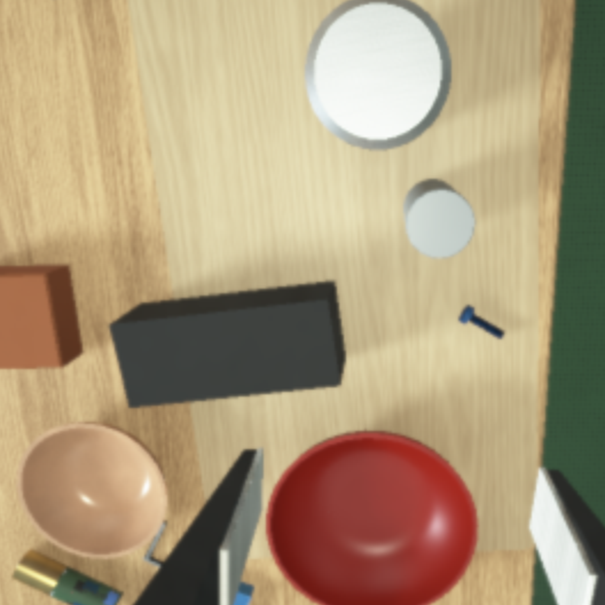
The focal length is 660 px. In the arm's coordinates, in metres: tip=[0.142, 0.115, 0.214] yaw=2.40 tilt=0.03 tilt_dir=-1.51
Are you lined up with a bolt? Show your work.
Bolt: at (480, 321)
Spot straight below the gripper: (394, 268)
Offset right in the picture ≈ 0.052 m
Offset up in the picture ≈ -0.027 m
Picture right, in the arm's axes = (cos(yaw), sin(yaw)) = (cos(2.40), sin(2.40)) = (-0.737, 0.675)
Picture up, in the arm's axes = (-sin(yaw), cos(yaw)) = (-0.675, -0.737)
Move = offset right × picture right + offset up × picture up = 0.052 × (-0.737, 0.675) + (-0.027) × (-0.675, -0.737) = (-0.020, 0.055) m
Goal = tip + move = (0.142, 0.115) + (-0.020, 0.055) = (0.122, 0.170) m
Distance to move = √((-0.020)² + 0.055²) = 0.059 m
Lined up (within 0.02 m)? 0.059 ≥ 0.02, so no
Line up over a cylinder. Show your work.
Cylinder: at (438, 218)
Spot straight below the gripper: (394, 268)
Offset right in the picture ≈ 0.017 m
Offset up in the picture ≈ 0.040 m
Picture right, in the arm's axes = (cos(yaw), sin(yaw)) = (cos(2.40), sin(2.40)) = (-0.737, 0.675)
Picture up, in the arm's axes = (-sin(yaw), cos(yaw)) = (-0.675, -0.737)
Move = offset right × picture right + offset up × picture up = 0.017 × (-0.737, 0.675) + 0.040 × (-0.675, -0.737) = (-0.040, -0.018) m
Goal = tip + move = (0.142, 0.115) + (-0.040, -0.018) = (0.102, 0.097) m
Distance to move = √((-0.040)² + (-0.018)²) = 0.044 m
Lined up to begin with (within 0.02 m)? 0.044 ≥ 0.02, so no
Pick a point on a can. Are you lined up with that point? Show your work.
Can: at (379, 72)
Spot straight below the gripper: (394, 268)
Offset right in the picture ≈ -0.013 m
Offset up in the picture ≈ 0.096 m
Picture right, in the arm's axes = (cos(yaw), sin(yaw)) = (cos(2.40), sin(2.40)) = (-0.737, 0.675)
Picture up, in the arm's axes = (-sin(yaw), cos(yaw)) = (-0.675, -0.737)
Move = offset right × picture right + offset up × picture up = -0.013 × (-0.737, 0.675) + 0.096 × (-0.675, -0.737) = (-0.055, -0.080) m
Goal = tip + move = (0.142, 0.115) + (-0.055, -0.080) = (0.087, 0.035) m
Distance to move = √((-0.055)² + (-0.080)²) = 0.097 m
Lined up (within 0.02 m)? 0.097 ≥ 0.02, so no
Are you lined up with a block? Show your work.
Block: at (230, 344)
Spot straight below the gripper: (394, 268)
Offset right in the picture ≈ -0.087 m
Offset up in the picture ≈ -0.039 m
Picture right, in the arm's axes = (cos(yaw), sin(yaw)) = (cos(2.40), sin(2.40)) = (-0.737, 0.675)
Picture up, in the arm's axes = (-sin(yaw), cos(yaw)) = (-0.675, -0.737)
Move = offset right × picture right + offset up × picture up = -0.087 × (-0.737, 0.675) + (-0.039) × (-0.675, -0.737) = (0.090, -0.030) m
Goal = tip + move = (0.142, 0.115) + (0.090, -0.030) = (0.232, 0.085) m
Distance to move = √(0.090² + (-0.030)²) = 0.095 m
Lined up (within 0.02 m)? 0.095 ≥ 0.02, so no
